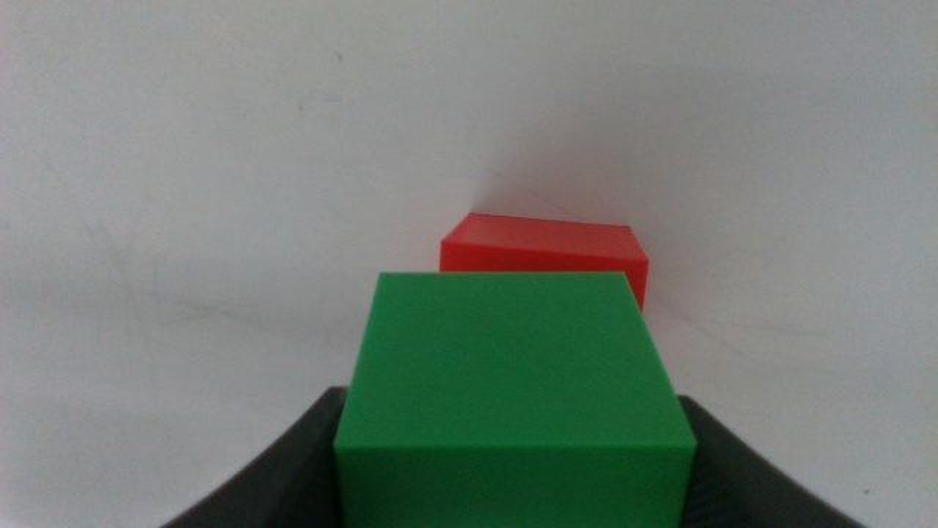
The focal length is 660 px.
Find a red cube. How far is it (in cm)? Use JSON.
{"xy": [545, 254], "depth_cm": 15.7}
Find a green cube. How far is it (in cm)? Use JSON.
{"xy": [512, 387], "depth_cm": 10.0}
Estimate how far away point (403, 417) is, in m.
0.094
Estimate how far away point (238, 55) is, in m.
0.200
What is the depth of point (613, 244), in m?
0.177
